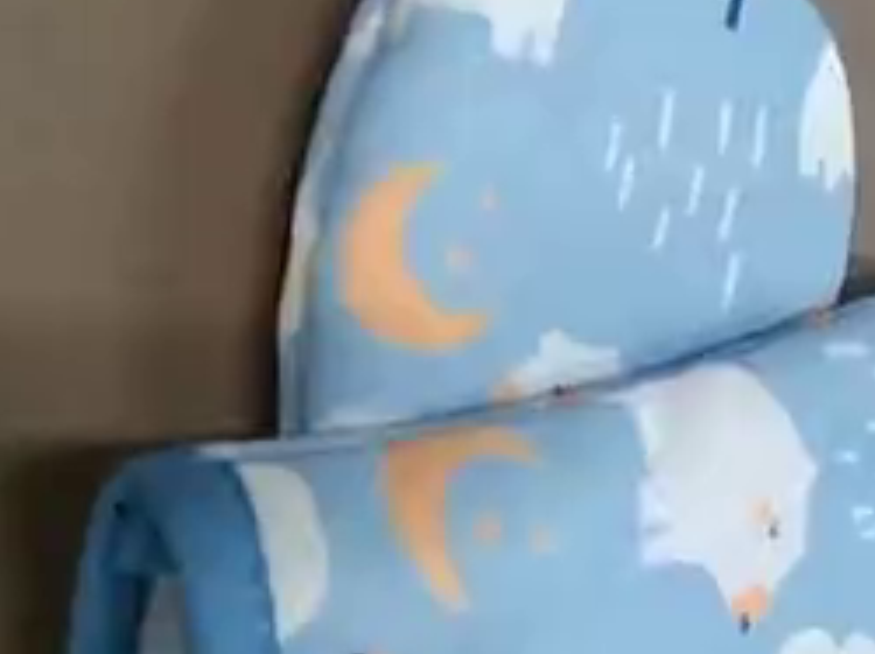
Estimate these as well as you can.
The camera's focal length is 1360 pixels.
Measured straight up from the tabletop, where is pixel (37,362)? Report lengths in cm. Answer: 0.0 cm
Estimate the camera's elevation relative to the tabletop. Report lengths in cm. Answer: 17.0 cm
